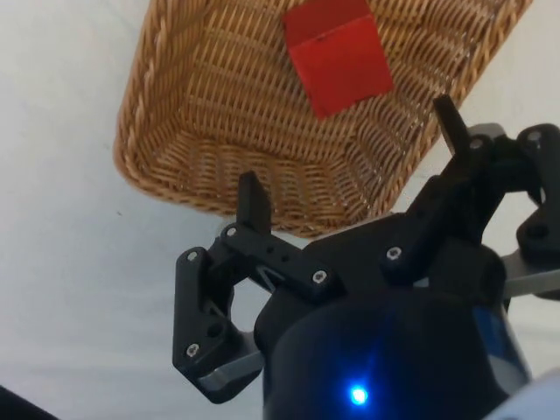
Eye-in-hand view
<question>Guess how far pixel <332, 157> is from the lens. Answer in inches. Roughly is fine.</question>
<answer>That's 16 in.</answer>
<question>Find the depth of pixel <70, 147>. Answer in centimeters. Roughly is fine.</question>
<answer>It's roughly 41 cm from the lens.</answer>
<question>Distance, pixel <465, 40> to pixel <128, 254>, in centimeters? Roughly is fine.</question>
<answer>I'd say 34 cm.</answer>
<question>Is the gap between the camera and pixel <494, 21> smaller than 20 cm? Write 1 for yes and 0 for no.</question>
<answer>0</answer>
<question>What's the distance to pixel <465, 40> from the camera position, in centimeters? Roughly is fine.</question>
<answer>About 31 cm from the camera.</answer>
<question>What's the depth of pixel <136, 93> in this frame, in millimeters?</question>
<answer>I'd estimate 313 mm.</answer>
